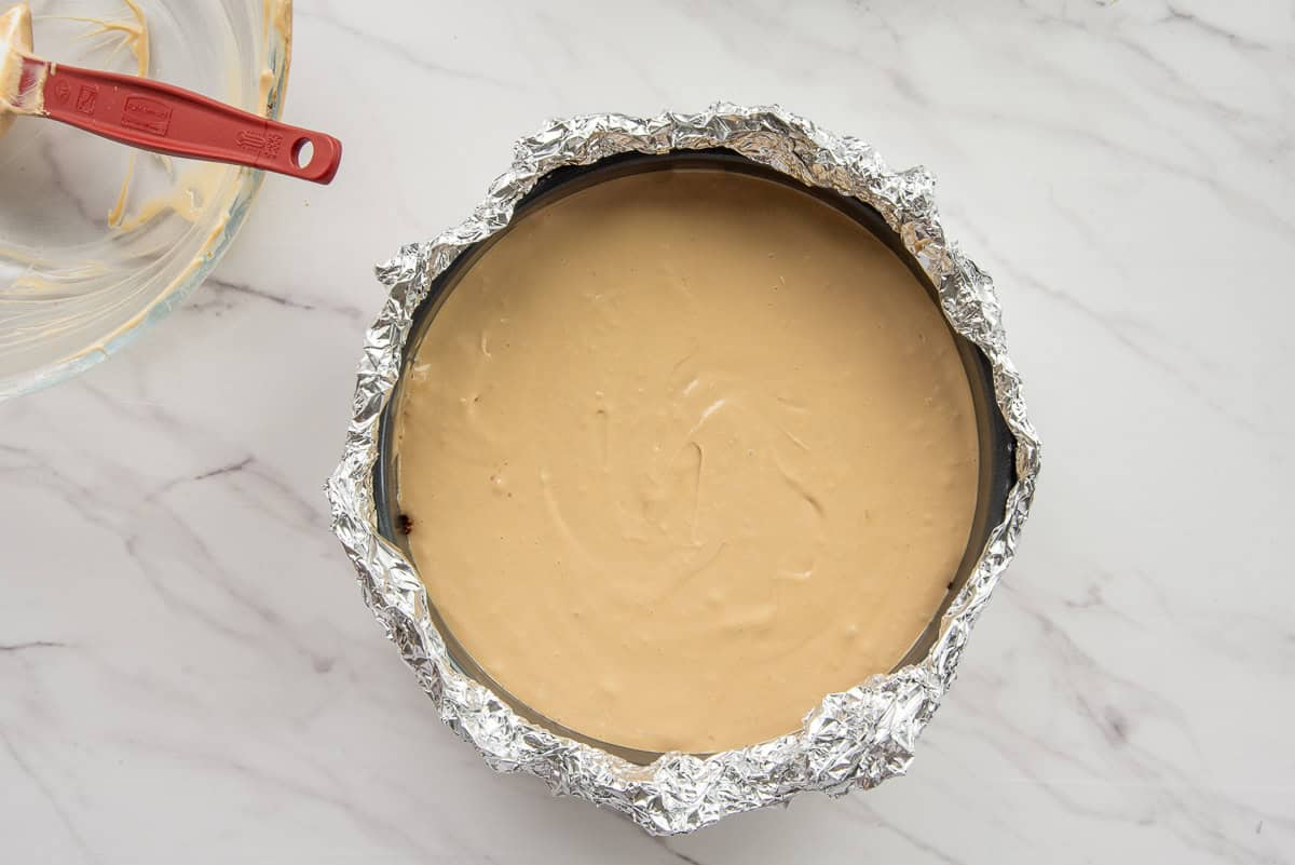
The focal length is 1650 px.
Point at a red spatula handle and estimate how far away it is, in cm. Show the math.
Location: (183, 123)
Edge pixels: (44, 90), (337, 162)
Size in the image = sqrt((337 - 44)**2 + (162 - 90)**2) = 302 px
Physical size ~ 11.5 cm
Distance from the camera = focal length * physical size / size in the image = 1650 * 11.5 / 302 = 62.8 cm
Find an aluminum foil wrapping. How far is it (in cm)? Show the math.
Location: (841, 720)
Edge pixels: (659, 829), (721, 104)
Size in the image = sqrt((721 - 659)**2 + (829 - 104)**2) = 728 px
Physical size ~ 26.9 cm
Distance from the camera = focal length * physical size / size in the image = 1650 * 26.9 / 728 = 61.0 cm
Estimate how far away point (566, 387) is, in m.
0.634
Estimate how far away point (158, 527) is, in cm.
69.7
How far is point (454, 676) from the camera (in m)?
0.618
